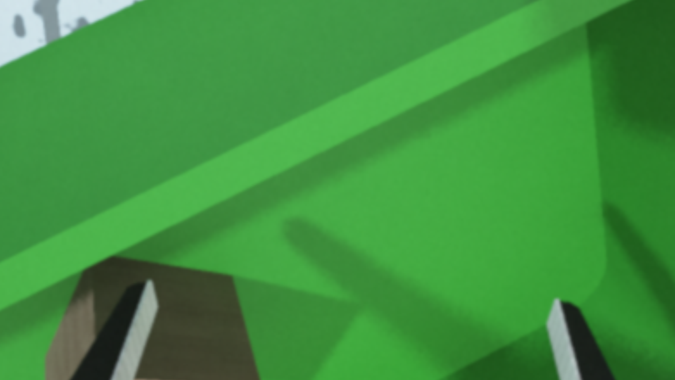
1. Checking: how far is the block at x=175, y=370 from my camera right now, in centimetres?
About 14.0 centimetres.
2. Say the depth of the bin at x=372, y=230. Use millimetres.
About 181 millimetres.
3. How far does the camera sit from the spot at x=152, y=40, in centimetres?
About 11.3 centimetres.
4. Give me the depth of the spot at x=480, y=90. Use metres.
About 0.163 metres.
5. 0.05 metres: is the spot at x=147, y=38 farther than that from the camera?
Yes.
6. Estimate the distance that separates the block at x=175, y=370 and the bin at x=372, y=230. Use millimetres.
About 65 millimetres.
